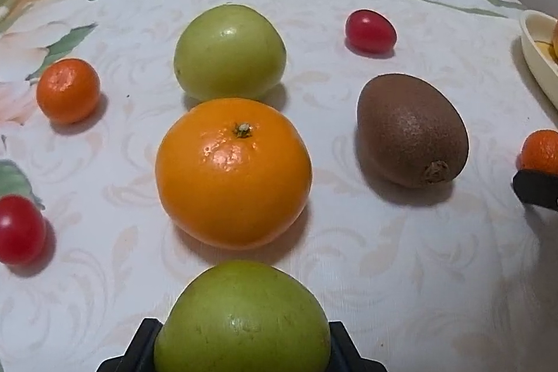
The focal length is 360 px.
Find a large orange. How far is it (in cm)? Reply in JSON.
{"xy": [231, 164], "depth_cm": 11.2}
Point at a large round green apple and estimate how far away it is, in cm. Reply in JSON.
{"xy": [244, 341], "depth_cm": 8.3}
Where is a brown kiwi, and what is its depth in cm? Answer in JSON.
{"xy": [413, 135], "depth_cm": 13.0}
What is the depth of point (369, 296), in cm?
13.8
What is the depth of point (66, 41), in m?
0.22
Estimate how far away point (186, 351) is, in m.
0.09
